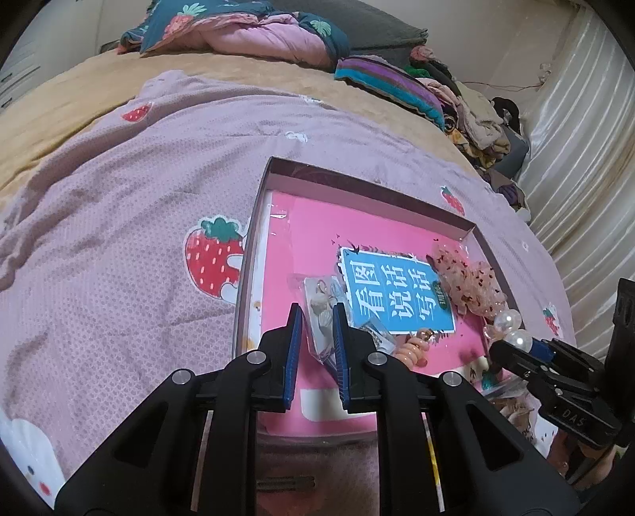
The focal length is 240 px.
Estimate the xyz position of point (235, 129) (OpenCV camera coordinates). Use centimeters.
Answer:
(-10.9, -16.5, 28.6)

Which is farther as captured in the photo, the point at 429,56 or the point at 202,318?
the point at 429,56

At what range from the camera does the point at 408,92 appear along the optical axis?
2.902 ft

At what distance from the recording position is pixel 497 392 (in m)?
0.16

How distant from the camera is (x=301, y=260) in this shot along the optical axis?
0.660 feet

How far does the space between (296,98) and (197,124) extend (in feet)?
0.82

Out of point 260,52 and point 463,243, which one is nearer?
point 463,243

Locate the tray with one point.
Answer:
(254, 254)

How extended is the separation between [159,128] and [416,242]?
1.178 ft

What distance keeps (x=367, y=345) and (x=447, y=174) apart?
54.9cm

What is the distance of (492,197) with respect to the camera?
22.31 inches

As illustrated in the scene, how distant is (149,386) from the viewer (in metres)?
0.10

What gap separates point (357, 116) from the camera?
0.51 m

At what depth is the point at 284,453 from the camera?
0.345ft

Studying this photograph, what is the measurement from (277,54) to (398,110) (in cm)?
59.4

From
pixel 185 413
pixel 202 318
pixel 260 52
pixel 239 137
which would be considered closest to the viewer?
pixel 185 413

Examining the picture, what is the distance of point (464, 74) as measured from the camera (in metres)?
1.43

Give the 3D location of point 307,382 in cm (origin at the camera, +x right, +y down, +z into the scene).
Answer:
(-0.6, 8.1, 13.9)
